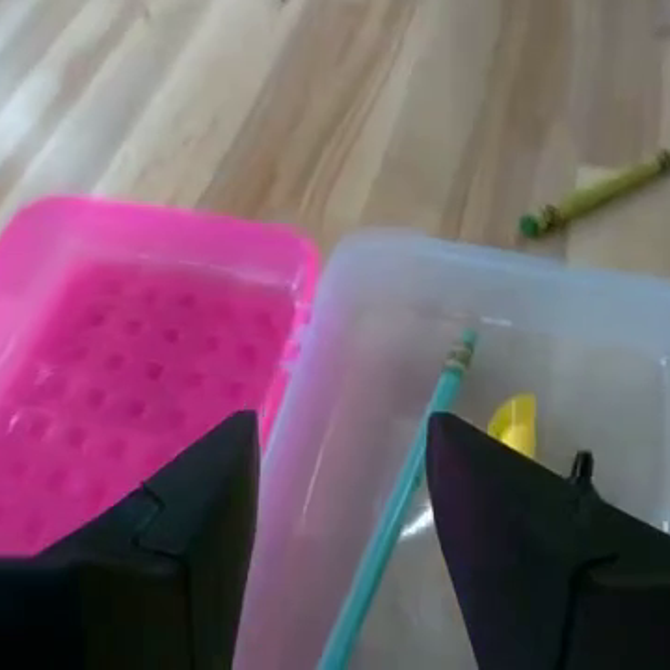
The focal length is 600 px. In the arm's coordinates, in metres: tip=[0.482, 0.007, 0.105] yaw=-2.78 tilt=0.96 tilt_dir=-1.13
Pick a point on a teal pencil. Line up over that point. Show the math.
Teal pencil: pixel (395, 512)
Where the gripper would land: (365, 580)
Offset right in the picture ≈ 0.011 m
Offset up in the picture ≈ 0.021 m
Picture right, in the arm's axes = (cos(yaw), sin(yaw)) = (cos(-2.78), sin(-2.78)) = (-0.935, -0.354)
Picture up, in the arm's axes = (-sin(yaw), cos(yaw)) = (0.354, -0.935)
Move = offset right · picture right + offset up · picture up = 0.011 · (-0.935, -0.354) + 0.021 · (0.354, -0.935) = (-0.003, -0.024) m
Goal = tip + move = (0.482, 0.007) + (-0.003, -0.024) = (0.479, -0.017) m
Length of the move = √((-0.003)² + (-0.024)²) = 0.024 m
Lined up before moving (within 0.02 m)? 0.024 ≥ 0.02, so no
